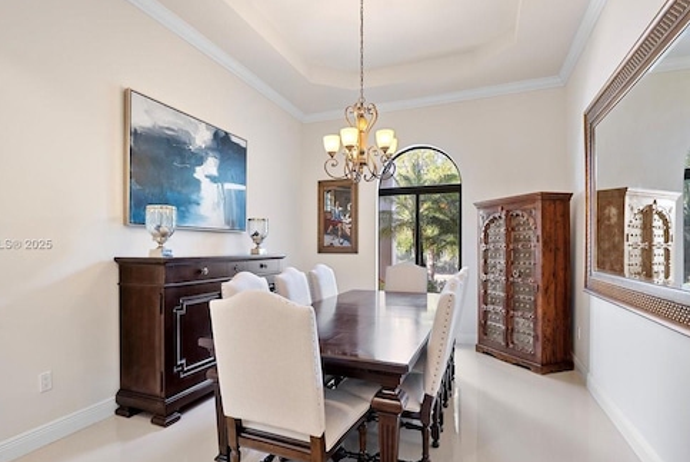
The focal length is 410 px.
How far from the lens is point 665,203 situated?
1.99 m

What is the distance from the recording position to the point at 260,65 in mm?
4206

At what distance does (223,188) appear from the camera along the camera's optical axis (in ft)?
12.9

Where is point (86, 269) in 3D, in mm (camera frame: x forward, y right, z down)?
(2565, -1696, 255)

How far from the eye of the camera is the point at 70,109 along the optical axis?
8.22 feet

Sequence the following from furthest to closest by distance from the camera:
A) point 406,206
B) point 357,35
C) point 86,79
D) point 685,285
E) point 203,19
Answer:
point 406,206 > point 357,35 > point 203,19 > point 86,79 > point 685,285

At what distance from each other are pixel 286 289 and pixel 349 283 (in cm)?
262

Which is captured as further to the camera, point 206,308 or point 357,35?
point 357,35

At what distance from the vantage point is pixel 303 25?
377cm

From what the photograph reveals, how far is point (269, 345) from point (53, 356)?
1730mm

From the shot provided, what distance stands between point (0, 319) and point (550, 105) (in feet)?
17.3

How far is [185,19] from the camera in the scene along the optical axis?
3354mm

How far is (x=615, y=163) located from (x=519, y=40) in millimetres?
1628

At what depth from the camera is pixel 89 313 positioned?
2576 millimetres

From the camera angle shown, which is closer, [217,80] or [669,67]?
[669,67]

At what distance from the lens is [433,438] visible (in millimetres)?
2380

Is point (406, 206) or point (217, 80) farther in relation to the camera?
point (406, 206)

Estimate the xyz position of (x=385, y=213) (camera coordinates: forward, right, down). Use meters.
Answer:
(5.51, 0.52, -0.22)

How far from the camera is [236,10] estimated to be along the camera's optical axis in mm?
3249

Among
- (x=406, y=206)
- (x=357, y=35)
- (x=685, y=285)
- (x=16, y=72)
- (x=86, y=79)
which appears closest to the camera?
(x=685, y=285)

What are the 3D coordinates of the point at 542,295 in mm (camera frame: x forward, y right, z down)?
(3905, 1849, 614)

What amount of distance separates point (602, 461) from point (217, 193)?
11.4 feet

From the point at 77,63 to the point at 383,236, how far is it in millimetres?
3855
